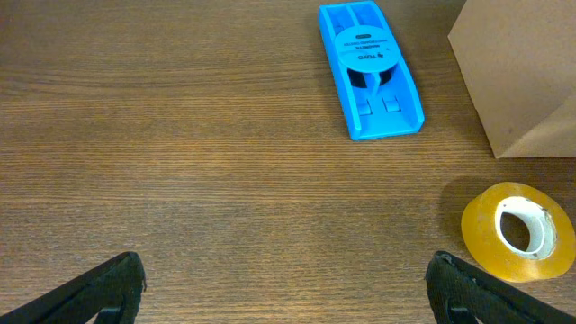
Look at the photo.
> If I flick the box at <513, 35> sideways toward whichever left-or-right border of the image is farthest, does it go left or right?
Left
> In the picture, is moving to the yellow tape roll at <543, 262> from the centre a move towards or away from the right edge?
Towards
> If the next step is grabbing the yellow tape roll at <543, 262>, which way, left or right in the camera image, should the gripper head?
Right
